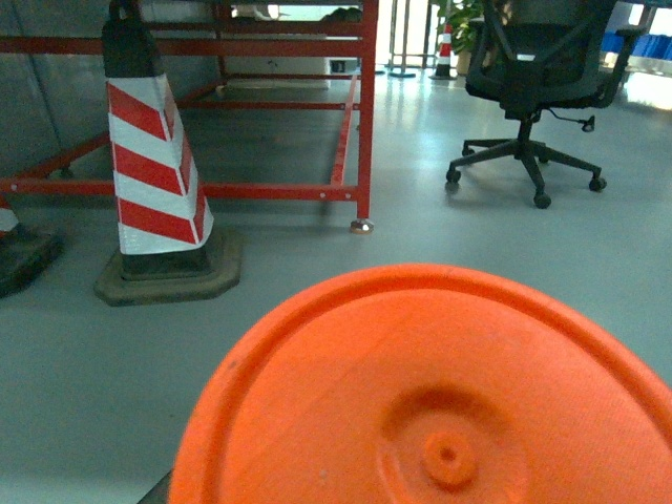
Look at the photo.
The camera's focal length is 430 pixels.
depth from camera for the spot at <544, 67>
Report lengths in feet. Close to 4.6 ft.
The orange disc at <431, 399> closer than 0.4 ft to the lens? Yes.
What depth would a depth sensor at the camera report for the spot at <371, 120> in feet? That's 4.0 ft.
